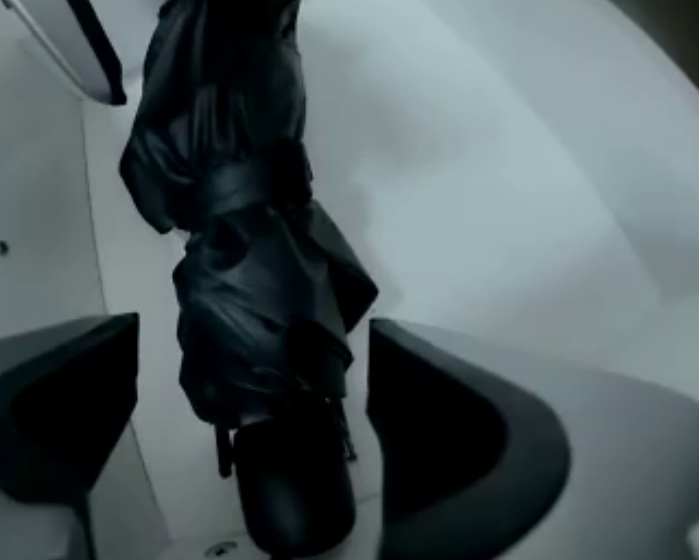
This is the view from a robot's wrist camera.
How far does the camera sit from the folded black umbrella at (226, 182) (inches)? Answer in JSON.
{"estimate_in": 4.7}
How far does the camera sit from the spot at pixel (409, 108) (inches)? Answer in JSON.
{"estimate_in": 7.5}
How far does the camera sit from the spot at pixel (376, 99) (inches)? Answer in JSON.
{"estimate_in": 7.6}
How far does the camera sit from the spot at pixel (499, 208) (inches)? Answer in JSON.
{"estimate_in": 7.2}
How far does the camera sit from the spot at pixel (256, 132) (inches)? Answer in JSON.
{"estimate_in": 4.8}
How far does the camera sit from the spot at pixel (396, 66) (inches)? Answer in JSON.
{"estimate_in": 7.6}
